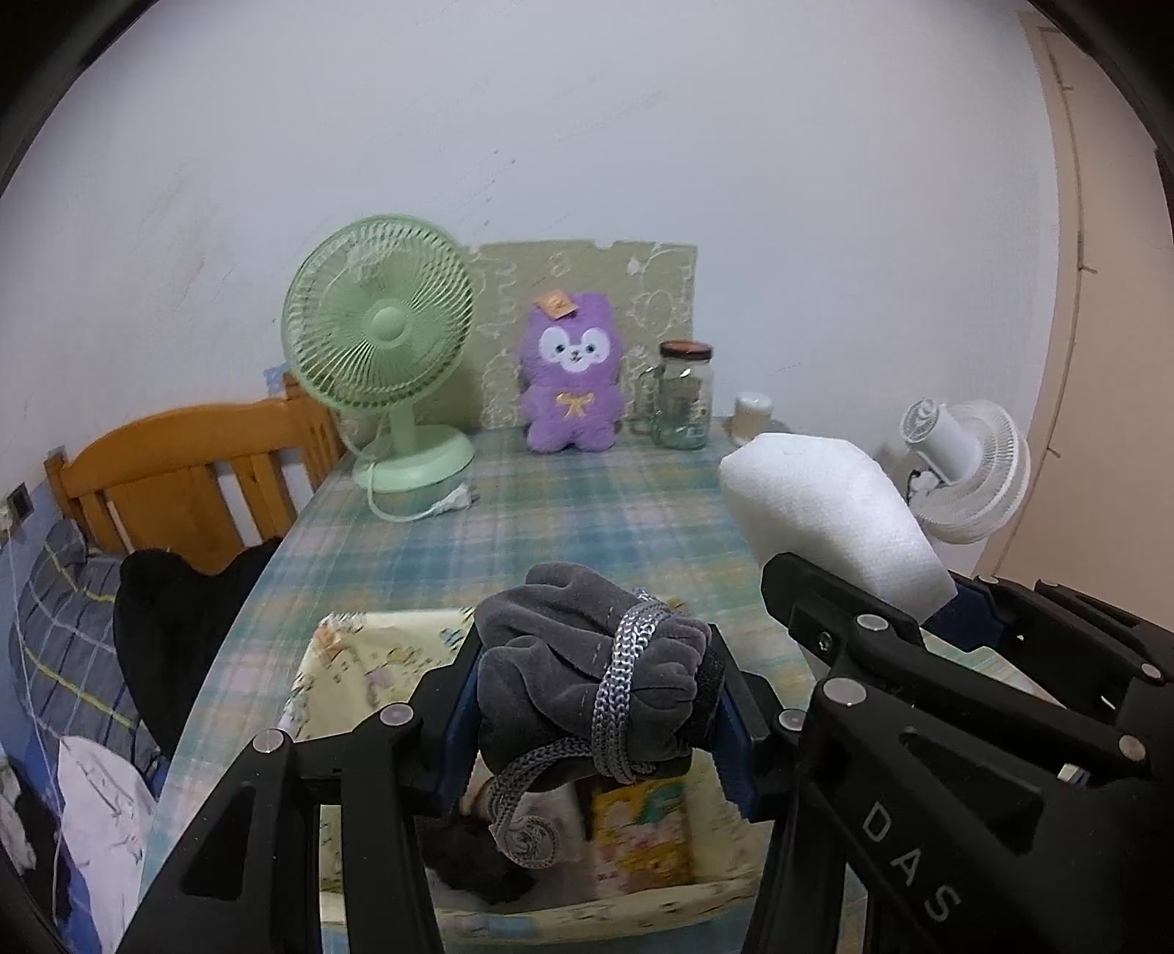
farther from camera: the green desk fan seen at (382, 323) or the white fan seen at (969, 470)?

The white fan

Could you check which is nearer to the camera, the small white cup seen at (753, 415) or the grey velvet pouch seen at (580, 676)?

The grey velvet pouch

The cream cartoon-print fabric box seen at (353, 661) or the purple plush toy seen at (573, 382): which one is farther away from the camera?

The purple plush toy

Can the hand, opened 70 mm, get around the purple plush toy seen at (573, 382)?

No

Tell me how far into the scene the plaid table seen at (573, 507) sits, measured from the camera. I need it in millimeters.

About 496 mm

